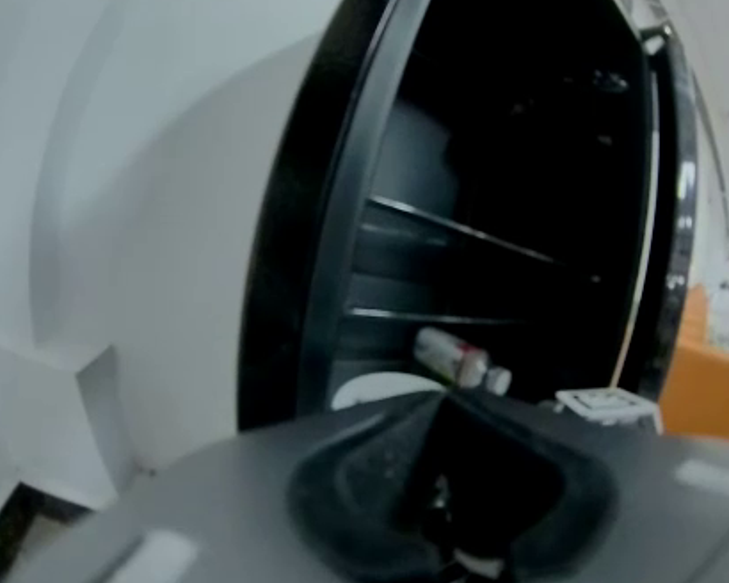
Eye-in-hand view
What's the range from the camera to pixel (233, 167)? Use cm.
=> 39.3 cm
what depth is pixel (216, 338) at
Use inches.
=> 17.7 in
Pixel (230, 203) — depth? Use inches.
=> 15.9 in
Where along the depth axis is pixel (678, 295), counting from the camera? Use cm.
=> 16.9 cm
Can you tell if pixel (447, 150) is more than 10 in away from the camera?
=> yes
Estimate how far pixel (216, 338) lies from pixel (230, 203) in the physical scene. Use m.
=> 0.218 m
